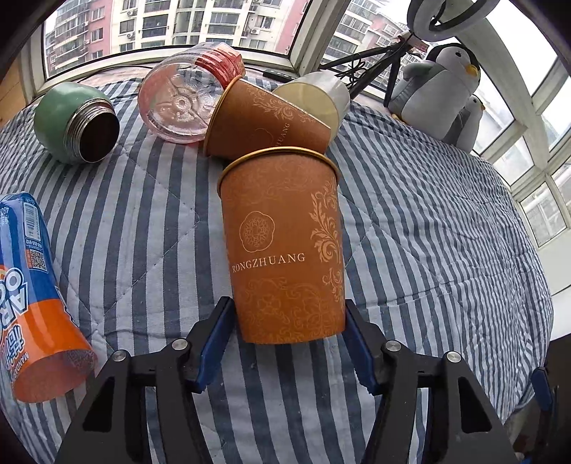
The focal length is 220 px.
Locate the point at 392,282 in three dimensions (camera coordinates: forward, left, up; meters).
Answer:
(0.171, -0.091, -0.033)

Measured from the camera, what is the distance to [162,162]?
0.503 feet

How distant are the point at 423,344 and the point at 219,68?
0.284m

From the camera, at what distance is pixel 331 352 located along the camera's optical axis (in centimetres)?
13.0

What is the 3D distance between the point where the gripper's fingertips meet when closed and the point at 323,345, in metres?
0.040

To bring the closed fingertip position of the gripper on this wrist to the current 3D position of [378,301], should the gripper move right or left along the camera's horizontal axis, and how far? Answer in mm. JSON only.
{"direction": "right", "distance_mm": 72}

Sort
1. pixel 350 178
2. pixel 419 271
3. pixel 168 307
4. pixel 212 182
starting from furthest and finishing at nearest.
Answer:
pixel 350 178
pixel 419 271
pixel 212 182
pixel 168 307

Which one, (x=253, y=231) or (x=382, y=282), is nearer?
(x=253, y=231)

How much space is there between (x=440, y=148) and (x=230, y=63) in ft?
1.535

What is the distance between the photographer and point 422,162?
1.006ft

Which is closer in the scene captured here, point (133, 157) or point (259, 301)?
point (259, 301)

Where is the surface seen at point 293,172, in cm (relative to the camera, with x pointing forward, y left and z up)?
(9.5, -0.3, 3.2)

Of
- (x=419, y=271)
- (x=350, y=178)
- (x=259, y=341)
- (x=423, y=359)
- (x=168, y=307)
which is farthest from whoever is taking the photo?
(x=350, y=178)

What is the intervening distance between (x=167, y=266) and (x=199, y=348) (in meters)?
0.070

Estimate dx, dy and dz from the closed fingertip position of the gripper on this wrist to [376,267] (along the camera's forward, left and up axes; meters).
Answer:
(0.042, -0.076, 0.014)

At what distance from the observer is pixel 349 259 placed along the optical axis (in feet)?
0.550

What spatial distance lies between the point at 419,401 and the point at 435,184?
1.023 feet

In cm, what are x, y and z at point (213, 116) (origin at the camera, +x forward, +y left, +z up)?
(12.2, 4.8, 8.4)

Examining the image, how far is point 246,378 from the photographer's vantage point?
4.27 inches

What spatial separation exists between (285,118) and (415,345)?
0.680 feet

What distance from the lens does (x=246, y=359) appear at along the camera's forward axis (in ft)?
0.374

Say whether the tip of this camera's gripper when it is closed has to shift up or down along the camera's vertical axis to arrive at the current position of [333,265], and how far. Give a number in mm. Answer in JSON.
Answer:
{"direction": "up", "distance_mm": 25}

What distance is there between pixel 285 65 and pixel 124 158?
1.225ft

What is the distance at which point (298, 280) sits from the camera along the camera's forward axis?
0.299 feet

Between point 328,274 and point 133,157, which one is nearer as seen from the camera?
point 328,274

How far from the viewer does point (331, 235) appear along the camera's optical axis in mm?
101

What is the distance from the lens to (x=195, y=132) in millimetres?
162
